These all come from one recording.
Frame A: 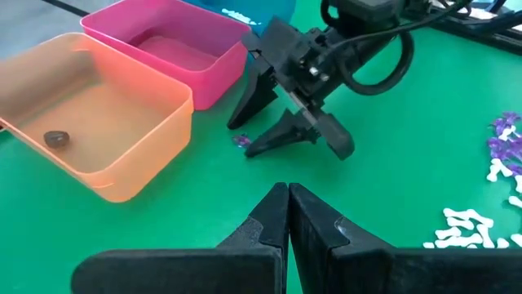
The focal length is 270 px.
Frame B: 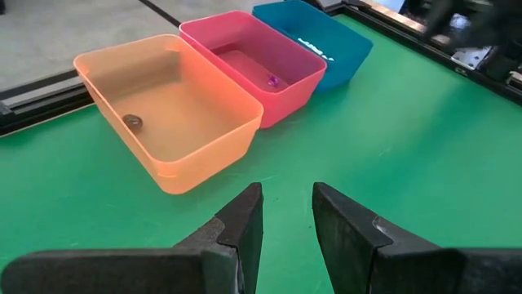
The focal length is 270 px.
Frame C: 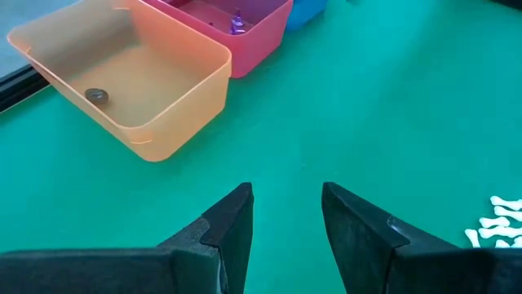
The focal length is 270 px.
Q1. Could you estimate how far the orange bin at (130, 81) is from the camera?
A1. 0.319 metres or so.

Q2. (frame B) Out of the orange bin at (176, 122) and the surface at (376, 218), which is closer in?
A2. That would be the surface at (376, 218).

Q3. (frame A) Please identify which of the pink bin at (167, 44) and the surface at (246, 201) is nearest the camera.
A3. The surface at (246, 201) is in front.

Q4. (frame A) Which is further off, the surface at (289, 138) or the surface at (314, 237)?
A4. The farther one is the surface at (289, 138).

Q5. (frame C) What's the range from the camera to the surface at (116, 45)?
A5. Looks like 0.341 metres.

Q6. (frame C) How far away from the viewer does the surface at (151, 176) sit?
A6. The camera is 0.256 metres from the surface at (151, 176).

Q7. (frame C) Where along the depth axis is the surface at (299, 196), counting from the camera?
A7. It's about 0.257 metres away.

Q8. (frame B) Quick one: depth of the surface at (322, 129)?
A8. The depth is 0.383 metres.

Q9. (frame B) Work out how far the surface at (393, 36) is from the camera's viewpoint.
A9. Roughly 0.654 metres from the viewpoint.

